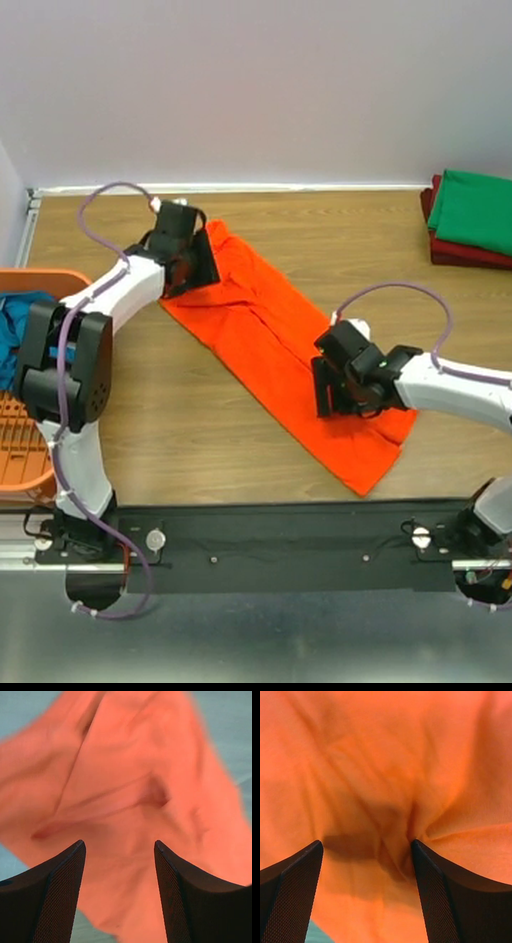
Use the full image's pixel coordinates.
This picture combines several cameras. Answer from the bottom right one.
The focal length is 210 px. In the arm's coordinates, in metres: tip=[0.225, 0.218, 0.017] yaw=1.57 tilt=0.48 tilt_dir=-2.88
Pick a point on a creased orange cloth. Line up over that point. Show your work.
Creased orange cloth: at (362, 754)
Where the gripper would land: (366, 843)
Offset right in the image: about -0.001 m
Offset up in the image: about 0.063 m
Image right, in the arm's axes = (cos(yaw), sin(yaw)) = (cos(1.57), sin(1.57)) = (0.001, 1.000)
Image up, in the arm's axes = (-sin(yaw), cos(yaw)) = (-1.000, 0.001)
Move = offset right * image right + offset up * image up = -0.001 * (0.001, 1.000) + 0.063 * (-1.000, 0.001) = (-0.063, -0.001) m
New position = tip + move = (0.225, 0.218) + (-0.063, -0.001) = (0.162, 0.217) m
Length of the move = sqrt((-0.063)^2 + (-0.001)^2) = 0.063 m
Lined up before the move (within 0.02 m)? 0.063 >= 0.02, so no
